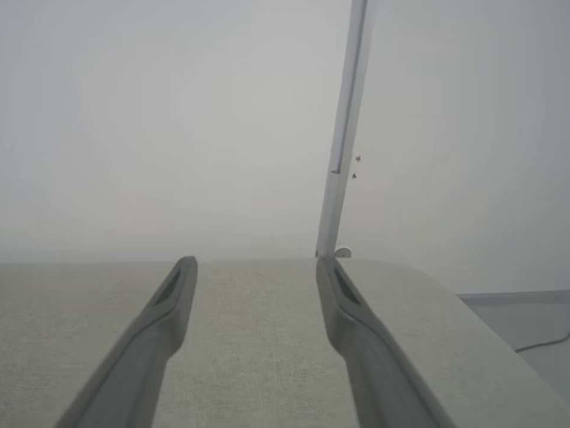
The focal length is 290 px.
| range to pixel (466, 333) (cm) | 37 |
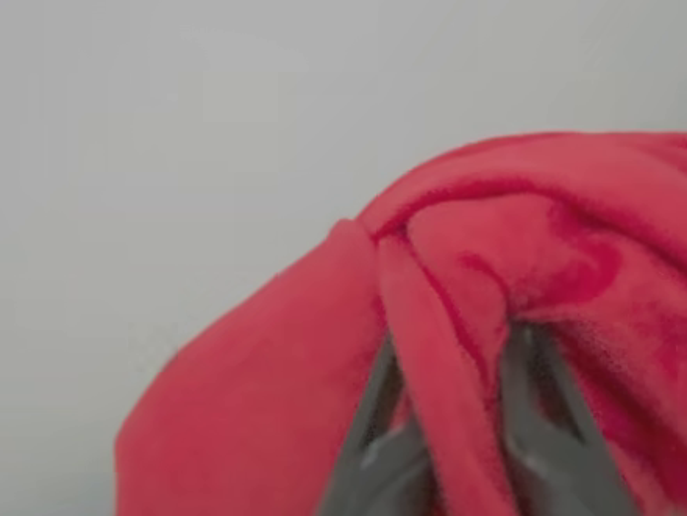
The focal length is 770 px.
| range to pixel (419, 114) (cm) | 49 |
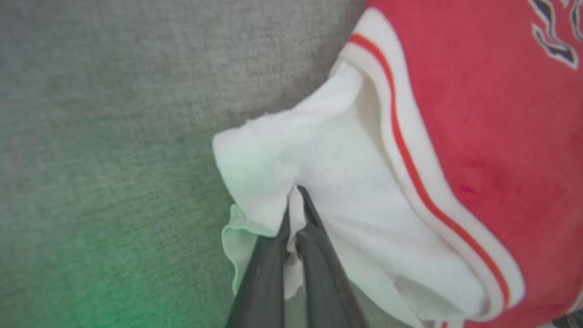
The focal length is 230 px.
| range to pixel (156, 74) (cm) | 7 |
